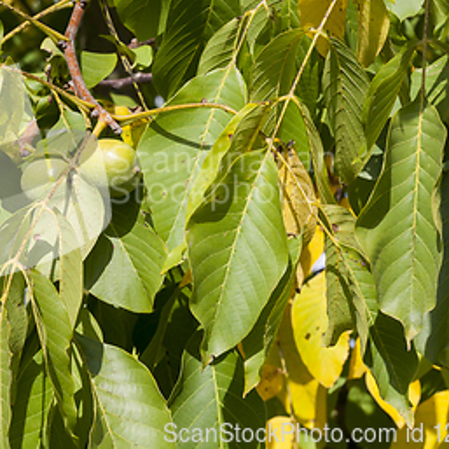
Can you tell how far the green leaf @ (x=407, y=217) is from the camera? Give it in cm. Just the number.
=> 64.6
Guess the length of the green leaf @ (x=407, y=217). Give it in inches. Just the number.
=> 6.1
